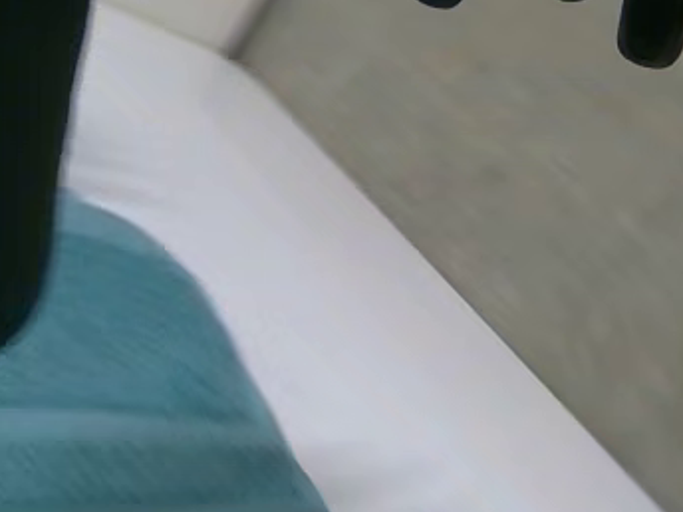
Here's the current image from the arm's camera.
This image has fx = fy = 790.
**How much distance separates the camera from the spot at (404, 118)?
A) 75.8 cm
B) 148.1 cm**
A)

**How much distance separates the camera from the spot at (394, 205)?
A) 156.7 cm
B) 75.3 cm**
B)

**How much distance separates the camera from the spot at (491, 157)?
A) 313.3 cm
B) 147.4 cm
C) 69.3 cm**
C)

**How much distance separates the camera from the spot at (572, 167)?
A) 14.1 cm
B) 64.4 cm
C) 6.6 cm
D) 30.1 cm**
B)

